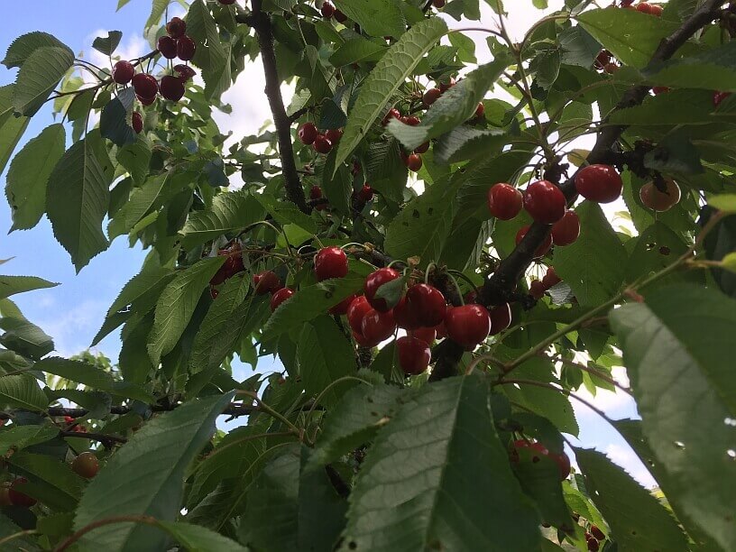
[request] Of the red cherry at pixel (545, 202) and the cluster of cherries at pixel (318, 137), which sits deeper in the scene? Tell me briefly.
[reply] The cluster of cherries, by depth.
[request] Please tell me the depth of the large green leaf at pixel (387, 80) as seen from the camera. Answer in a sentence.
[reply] I'd estimate 432mm.
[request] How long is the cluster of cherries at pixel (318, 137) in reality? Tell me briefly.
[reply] Roughly 41mm.
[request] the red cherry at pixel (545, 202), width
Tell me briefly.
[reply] 24mm, roughly.
